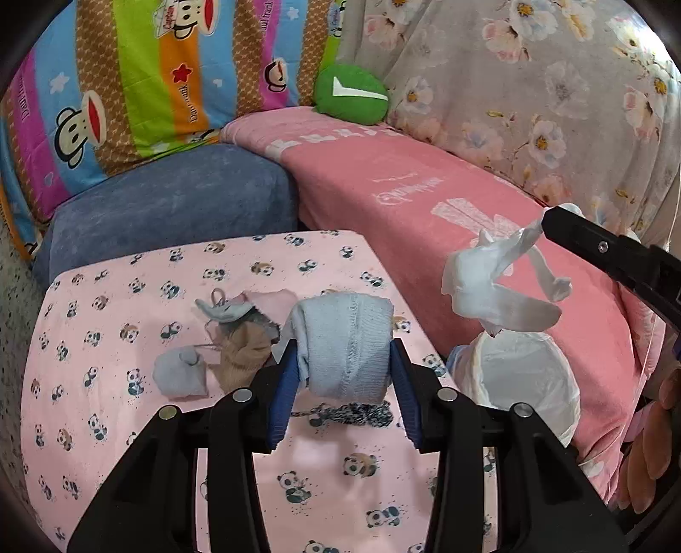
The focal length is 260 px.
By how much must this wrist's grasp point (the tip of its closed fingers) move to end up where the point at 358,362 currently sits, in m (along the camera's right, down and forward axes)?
(0.006, 0.002, -0.019)

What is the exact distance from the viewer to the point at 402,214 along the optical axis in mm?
501

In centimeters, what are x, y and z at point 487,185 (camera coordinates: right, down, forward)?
(47.9, -31.7, 75.6)

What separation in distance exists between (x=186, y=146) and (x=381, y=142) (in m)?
0.70

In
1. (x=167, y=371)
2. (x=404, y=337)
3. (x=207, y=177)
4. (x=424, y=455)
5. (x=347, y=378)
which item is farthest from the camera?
(x=207, y=177)

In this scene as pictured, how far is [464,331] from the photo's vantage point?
47.8cm

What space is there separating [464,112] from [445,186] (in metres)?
0.48

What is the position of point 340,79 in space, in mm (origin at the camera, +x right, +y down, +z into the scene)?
(-26, -883, 917)

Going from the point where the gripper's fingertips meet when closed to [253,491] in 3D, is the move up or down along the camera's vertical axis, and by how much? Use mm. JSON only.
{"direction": "down", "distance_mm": 19}

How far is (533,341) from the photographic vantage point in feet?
1.24

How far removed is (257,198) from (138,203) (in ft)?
1.07

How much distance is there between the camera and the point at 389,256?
54.7cm

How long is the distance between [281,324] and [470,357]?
261 mm

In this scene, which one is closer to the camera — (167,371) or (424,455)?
(167,371)

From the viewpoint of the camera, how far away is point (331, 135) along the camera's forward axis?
0.78 m

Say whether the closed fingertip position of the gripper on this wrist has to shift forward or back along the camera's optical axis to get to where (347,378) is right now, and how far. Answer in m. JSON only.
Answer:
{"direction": "back", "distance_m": 0.020}

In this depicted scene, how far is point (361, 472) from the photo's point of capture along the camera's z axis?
215mm

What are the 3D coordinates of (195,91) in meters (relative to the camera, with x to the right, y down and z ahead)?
(-0.487, -0.604, 0.574)

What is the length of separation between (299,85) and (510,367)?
121.9 cm

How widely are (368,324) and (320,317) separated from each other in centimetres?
2.3

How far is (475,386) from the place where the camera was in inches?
11.34

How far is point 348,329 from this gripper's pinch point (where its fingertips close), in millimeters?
18

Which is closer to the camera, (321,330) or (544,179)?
(321,330)

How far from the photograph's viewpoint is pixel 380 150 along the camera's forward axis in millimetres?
755

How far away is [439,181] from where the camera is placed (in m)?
0.67

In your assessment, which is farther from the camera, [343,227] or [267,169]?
[267,169]

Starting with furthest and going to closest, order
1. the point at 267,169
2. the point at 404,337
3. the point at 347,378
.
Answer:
the point at 267,169 → the point at 404,337 → the point at 347,378
